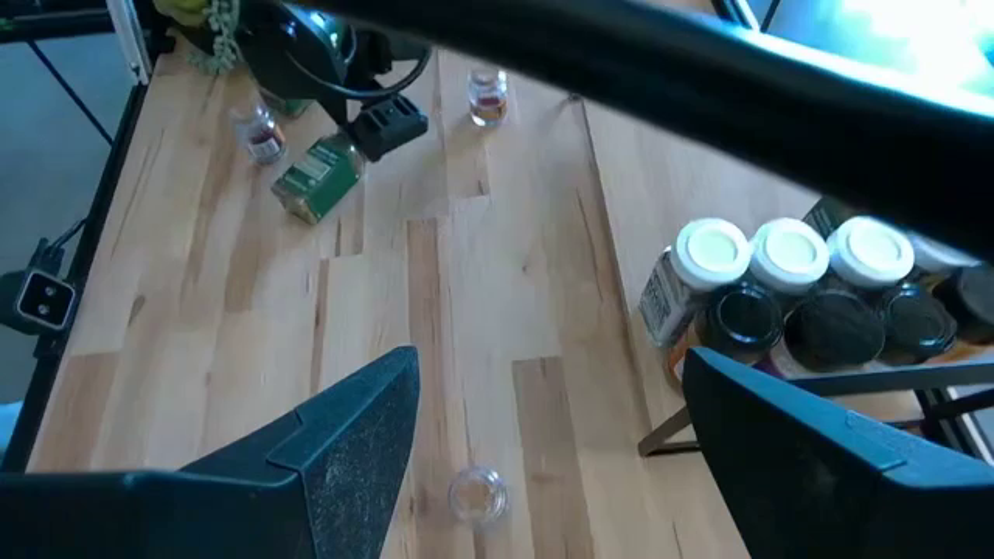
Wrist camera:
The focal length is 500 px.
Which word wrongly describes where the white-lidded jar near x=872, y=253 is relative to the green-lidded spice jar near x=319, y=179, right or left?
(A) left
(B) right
A
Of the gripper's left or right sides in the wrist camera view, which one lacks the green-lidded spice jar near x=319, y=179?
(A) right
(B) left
A
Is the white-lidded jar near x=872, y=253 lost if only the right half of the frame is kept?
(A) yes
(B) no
B
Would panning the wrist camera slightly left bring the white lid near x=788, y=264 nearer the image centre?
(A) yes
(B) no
B
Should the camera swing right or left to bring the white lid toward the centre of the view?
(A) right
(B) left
A
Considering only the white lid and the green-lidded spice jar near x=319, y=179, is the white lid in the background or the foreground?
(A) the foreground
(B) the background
A
